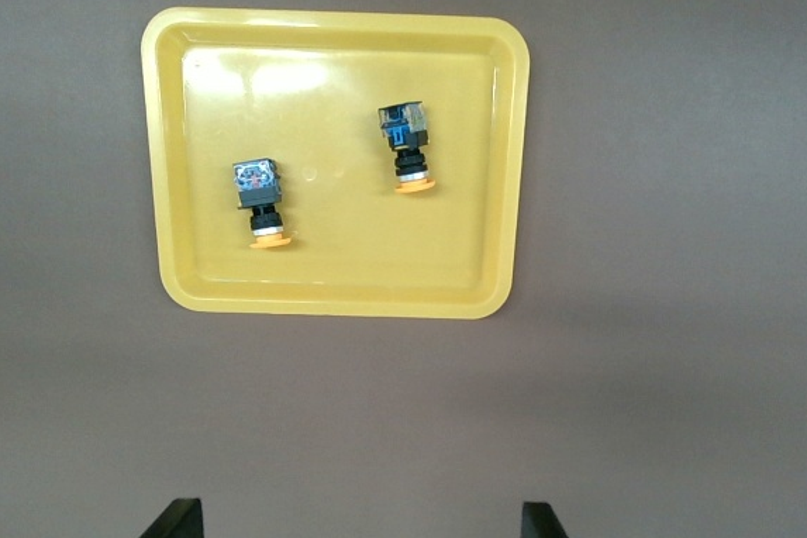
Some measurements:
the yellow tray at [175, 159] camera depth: 20 inches
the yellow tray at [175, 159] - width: 13 inches
